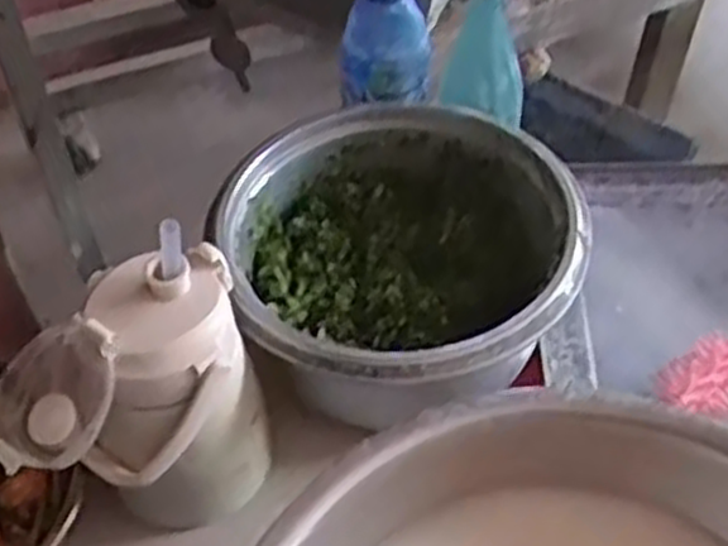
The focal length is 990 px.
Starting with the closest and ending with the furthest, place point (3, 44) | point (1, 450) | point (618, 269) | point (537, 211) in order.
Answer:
point (1, 450) < point (537, 211) < point (618, 269) < point (3, 44)

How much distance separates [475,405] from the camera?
1.946 ft

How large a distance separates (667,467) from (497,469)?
0.102 meters

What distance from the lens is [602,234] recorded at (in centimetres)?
82.4

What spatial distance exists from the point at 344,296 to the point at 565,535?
22.6 cm

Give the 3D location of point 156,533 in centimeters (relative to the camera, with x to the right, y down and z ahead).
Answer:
(-13.6, 17.1, 65.2)

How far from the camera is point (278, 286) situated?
2.365 ft

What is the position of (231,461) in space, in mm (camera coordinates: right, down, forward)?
(-84, 120, 630)

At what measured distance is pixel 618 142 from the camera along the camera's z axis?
4.328 ft

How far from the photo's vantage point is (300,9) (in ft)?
3.108

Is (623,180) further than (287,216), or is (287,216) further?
(623,180)

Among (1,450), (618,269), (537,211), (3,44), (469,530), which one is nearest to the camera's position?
(1,450)

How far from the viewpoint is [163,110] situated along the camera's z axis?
226.1 centimetres

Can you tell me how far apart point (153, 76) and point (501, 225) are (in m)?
1.634

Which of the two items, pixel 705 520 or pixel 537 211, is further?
pixel 537 211

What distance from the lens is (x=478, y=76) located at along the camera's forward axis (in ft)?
2.510

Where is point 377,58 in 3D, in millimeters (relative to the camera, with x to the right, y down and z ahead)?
(10, -166, 766)

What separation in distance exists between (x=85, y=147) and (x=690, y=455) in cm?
164.8

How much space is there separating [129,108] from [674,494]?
1904 millimetres

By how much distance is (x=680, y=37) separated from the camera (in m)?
1.277

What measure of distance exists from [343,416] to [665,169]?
0.403m

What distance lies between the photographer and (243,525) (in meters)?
0.650

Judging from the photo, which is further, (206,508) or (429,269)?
(429,269)
